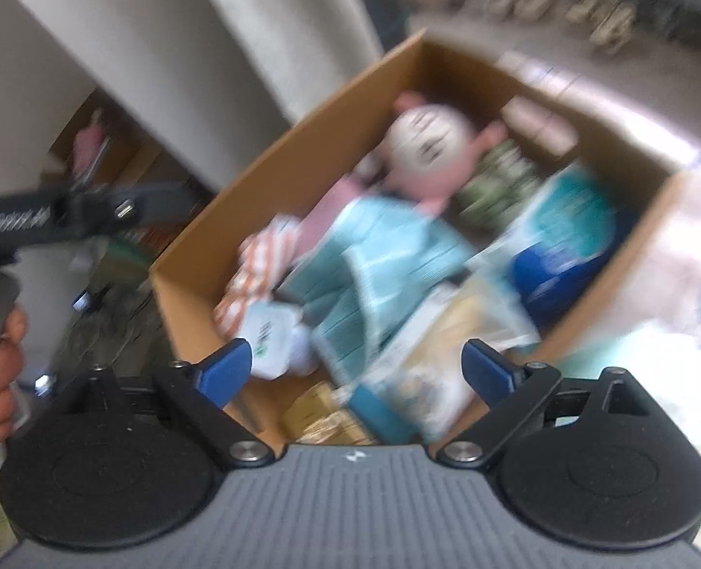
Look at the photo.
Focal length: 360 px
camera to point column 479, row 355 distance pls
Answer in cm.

About 11.4 centimeters

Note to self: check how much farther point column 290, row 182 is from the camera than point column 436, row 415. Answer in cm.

About 11.0 centimeters

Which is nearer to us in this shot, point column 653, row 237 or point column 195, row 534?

Point column 195, row 534

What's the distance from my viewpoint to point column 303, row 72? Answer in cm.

About 67.3 centimeters

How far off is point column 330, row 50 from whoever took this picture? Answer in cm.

About 68.0 centimeters

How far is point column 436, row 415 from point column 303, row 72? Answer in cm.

About 71.1 centimeters

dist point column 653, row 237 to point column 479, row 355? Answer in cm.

About 17.2 centimeters

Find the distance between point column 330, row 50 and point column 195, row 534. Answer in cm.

About 84.4 centimeters

